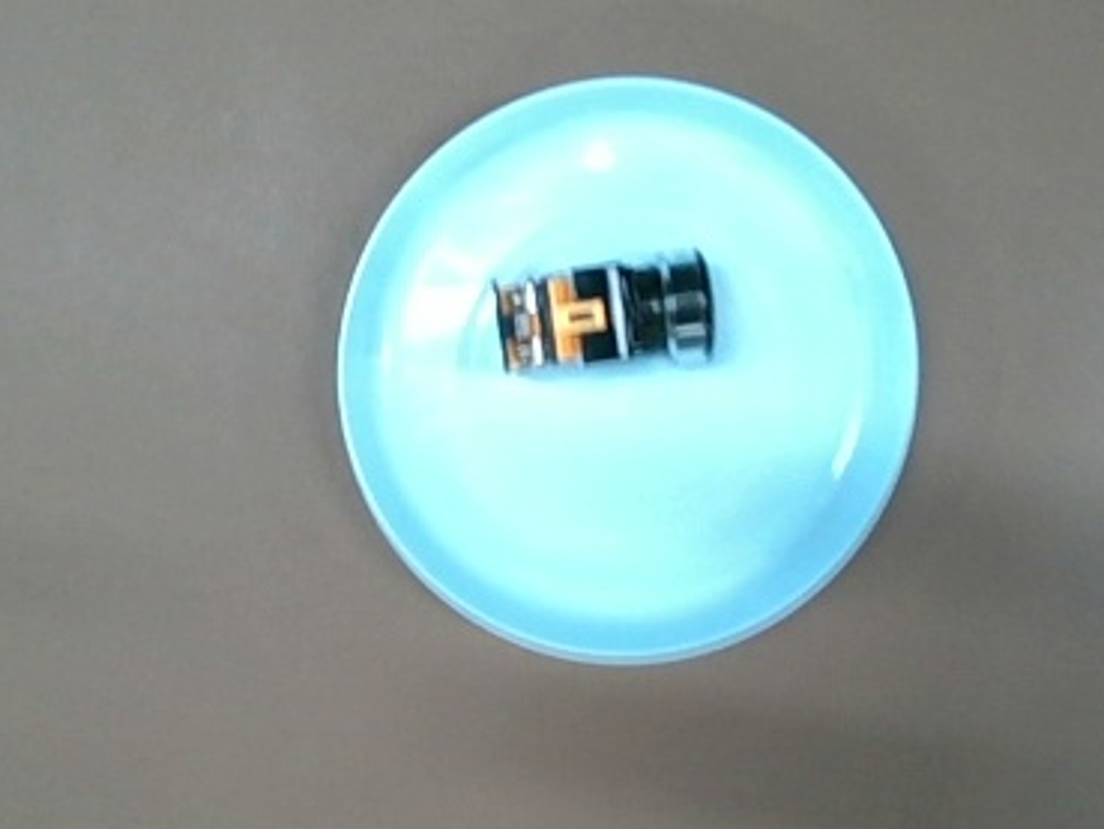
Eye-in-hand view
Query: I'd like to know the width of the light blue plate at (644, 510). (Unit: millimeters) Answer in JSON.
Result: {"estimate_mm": 186}
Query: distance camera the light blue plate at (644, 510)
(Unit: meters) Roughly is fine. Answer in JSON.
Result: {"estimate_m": 0.39}
